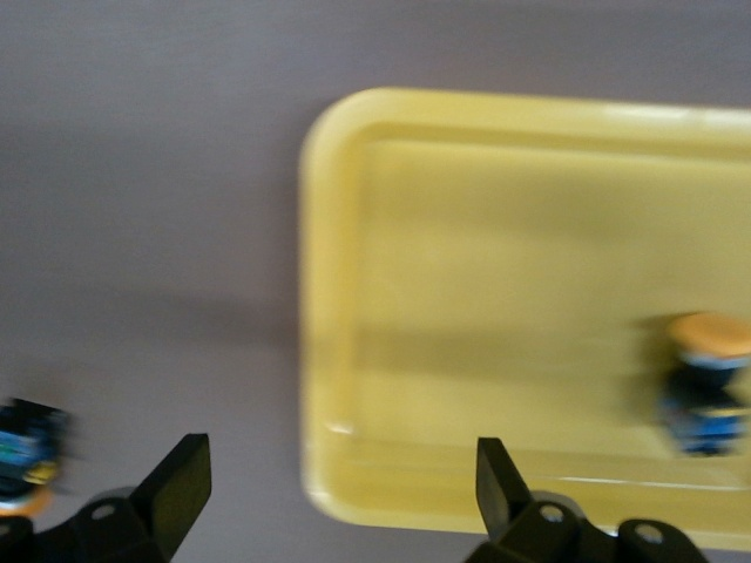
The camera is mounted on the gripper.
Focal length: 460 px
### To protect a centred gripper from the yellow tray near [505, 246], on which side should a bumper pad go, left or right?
Right

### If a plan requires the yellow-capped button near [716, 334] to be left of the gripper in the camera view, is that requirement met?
No

